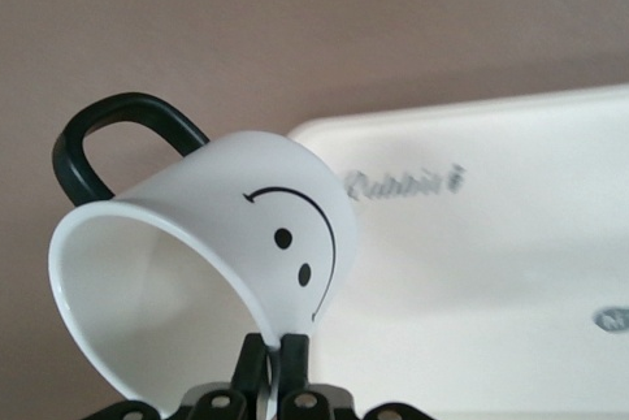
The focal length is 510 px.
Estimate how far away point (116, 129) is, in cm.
35.6
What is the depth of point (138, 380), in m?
0.185
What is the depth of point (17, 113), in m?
0.371
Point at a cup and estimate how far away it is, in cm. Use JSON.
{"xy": [229, 246], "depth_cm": 14.2}
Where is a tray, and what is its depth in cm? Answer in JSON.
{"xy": [529, 295], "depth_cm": 31.2}
